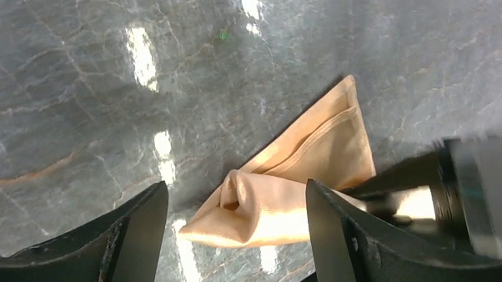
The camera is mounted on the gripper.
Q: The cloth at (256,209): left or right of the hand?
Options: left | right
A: right
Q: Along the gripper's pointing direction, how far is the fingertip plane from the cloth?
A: 14 mm.
